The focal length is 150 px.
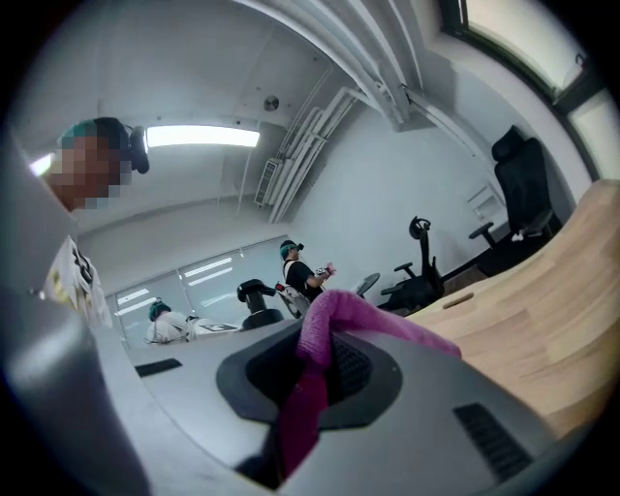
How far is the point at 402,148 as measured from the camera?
1.469 metres

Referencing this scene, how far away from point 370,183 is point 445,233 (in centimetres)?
118.4

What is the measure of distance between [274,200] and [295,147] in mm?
998

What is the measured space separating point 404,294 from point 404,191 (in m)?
1.277

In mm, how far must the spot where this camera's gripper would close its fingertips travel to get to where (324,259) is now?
2752

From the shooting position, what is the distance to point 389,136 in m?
1.506

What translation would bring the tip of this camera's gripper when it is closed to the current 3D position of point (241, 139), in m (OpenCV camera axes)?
(-0.798, -1.273, 1.202)

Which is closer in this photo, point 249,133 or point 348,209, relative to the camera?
point 249,133

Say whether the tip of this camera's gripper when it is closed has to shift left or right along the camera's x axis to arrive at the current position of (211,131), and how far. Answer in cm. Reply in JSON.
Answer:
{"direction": "left", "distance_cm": 100.9}

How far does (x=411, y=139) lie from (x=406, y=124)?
0.211 meters

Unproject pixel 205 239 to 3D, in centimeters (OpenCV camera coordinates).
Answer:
(-182.1, -14.5, 213.7)

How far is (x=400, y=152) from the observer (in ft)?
4.928

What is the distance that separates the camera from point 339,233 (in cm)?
246.7

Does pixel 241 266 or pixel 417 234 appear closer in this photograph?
pixel 417 234

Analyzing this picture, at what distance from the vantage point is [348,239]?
2.378m

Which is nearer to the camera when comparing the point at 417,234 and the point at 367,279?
the point at 417,234

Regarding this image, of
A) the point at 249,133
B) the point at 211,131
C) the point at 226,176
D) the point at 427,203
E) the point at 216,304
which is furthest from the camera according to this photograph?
the point at 226,176

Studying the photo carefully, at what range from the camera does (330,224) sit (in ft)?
8.314

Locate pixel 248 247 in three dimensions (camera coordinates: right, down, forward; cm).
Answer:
(-118.1, -1.5, 250.9)

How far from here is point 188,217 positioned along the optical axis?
2.113 metres

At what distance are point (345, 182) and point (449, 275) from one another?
198.5cm

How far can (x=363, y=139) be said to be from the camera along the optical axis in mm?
1742

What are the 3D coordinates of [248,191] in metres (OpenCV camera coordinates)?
(-1.307, -1.140, 2.672)

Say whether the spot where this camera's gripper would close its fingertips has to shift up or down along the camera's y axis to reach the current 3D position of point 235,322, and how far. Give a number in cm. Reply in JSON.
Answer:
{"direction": "down", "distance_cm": 101.0}

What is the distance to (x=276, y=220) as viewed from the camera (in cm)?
299.2

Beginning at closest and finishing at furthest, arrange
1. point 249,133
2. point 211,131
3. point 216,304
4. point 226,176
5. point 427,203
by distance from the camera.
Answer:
point 211,131
point 249,133
point 427,203
point 216,304
point 226,176

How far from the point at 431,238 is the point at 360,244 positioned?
1020 mm
